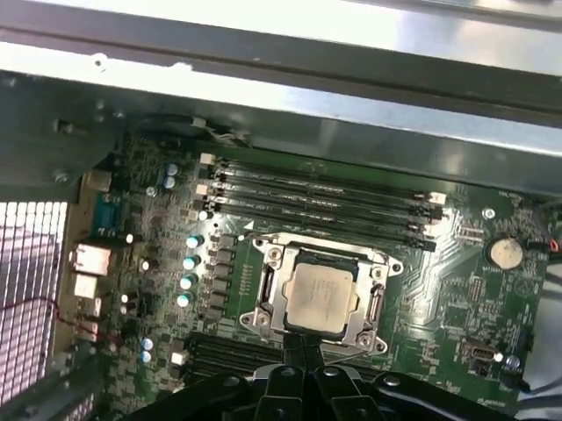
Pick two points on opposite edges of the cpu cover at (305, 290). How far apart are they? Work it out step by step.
True span ≈ 8.3 cm
Endpoints: (259, 282), (382, 305)
Span in the image = √((382 − 259)² + (305 − 282)²) = 125 px
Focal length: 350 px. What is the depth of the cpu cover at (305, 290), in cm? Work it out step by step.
Depth = focal length × true span / span in the image = 350 × 8.3 / 125 = 23.2 cm
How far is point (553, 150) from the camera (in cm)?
8.5
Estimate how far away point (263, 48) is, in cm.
8.8
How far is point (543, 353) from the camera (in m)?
0.240
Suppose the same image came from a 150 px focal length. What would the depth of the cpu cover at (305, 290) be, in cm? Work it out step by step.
Depth = focal length × true span / span in the image = 150 × 8.3 / 125 = 10.0 cm
